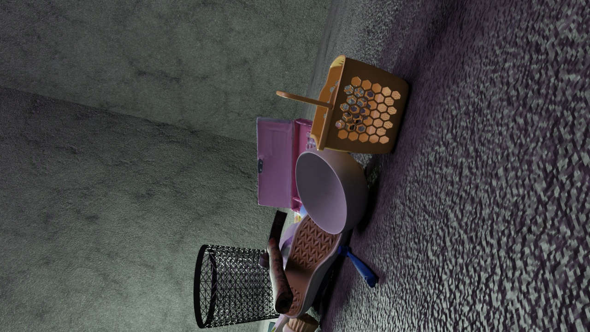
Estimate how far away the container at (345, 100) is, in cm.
61.2
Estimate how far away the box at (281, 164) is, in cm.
97.3
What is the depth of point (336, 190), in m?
0.61
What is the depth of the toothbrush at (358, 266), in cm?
59.1
